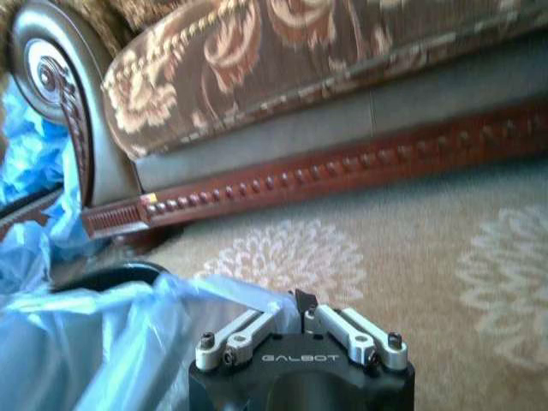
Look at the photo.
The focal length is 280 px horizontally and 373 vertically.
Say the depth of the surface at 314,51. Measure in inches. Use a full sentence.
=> The distance from the camera to the surface at 314,51 is 20.5 inches.
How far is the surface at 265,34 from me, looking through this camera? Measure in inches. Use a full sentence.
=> The distance from the camera to the surface at 265,34 is 21.4 inches.
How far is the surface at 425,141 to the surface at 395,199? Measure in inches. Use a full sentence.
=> Taking depth into account, the surface at 425,141 and the surface at 395,199 are 6.4 inches apart.
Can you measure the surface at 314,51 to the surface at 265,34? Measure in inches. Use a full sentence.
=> The surface at 314,51 and the surface at 265,34 sit about 4.0 inches from each other.
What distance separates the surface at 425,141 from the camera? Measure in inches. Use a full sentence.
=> The z-distance from the camera to the surface at 425,141 is 23.4 inches.
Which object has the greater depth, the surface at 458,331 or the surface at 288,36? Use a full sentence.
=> In this photo, of the surface at 458,331 and the surface at 288,36, the more distant one is the surface at 288,36.
